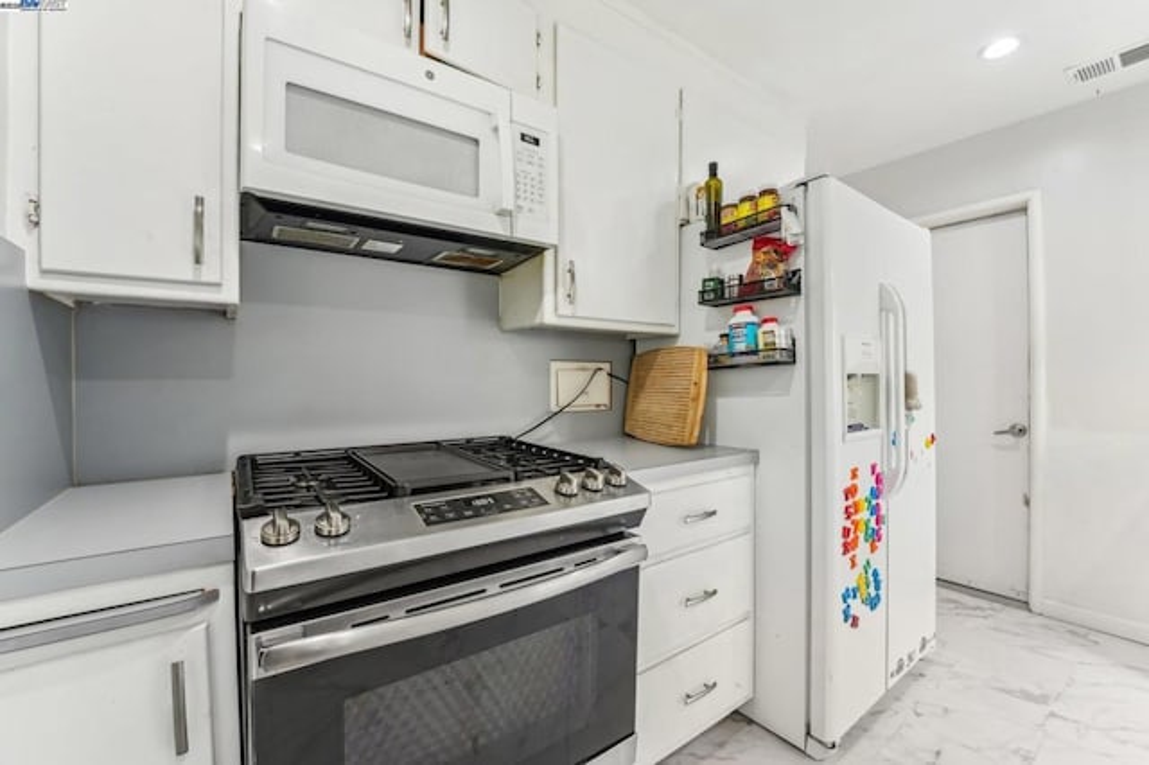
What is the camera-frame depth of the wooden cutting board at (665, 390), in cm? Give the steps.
Edges: (667, 345), (667, 445)
Real size parallel to the image plane ≈ 36.3 cm
Size in the image = 445 - 345 = 100 px
Focal length ≈ 500 px
Depth = focal length · real size / size in the image = 500 · 36.3 / 100 = 181.5 cm
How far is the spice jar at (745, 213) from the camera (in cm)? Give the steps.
Edges: (748, 194), (745, 227)
Real size parallel to the image plane ≈ 10.8 cm
Size in the image = √((748 - 745)² + (227 - 194)²) = 33 px
Depth = focal length · real size / size in the image = 500 · 10.8 / 33 = 163.6 cm
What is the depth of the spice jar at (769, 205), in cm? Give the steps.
Edges: (767, 187), (767, 221)
Real size parallel to the image plane ≈ 10.5 cm
Size in the image = 221 - 187 = 34 px
Depth = focal length · real size / size in the image = 500 · 10.5 / 34 = 154.4 cm
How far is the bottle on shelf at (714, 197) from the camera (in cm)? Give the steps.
Edges: (713, 161), (713, 233)
Real size parallel to the image plane ≈ 25.5 cm
Size in the image = 233 - 161 = 72 px
Depth = focal length · real size / size in the image = 500 · 25.5 / 72 = 177.1 cm
